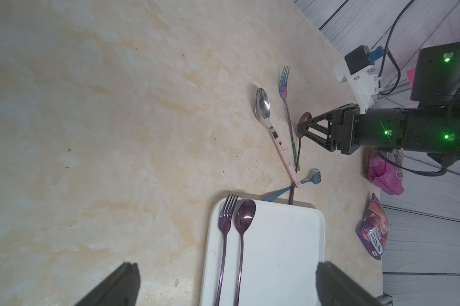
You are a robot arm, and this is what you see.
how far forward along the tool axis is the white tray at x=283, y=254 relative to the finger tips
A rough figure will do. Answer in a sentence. Along where the gripper points, the separation between its tips and the white tray is 0.18 m.
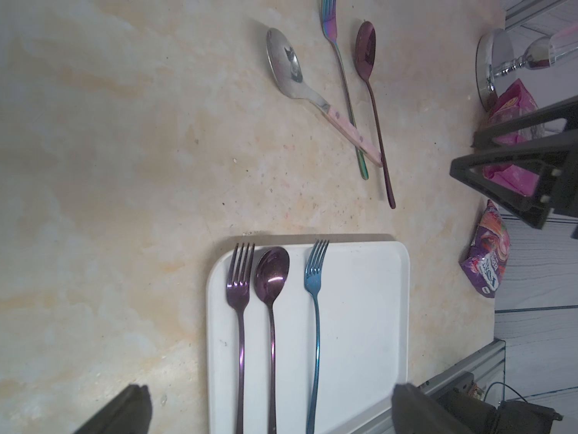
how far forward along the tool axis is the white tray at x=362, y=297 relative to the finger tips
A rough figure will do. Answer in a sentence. Along where the gripper points, the separation between its tips and the white tray is 0.20 m.
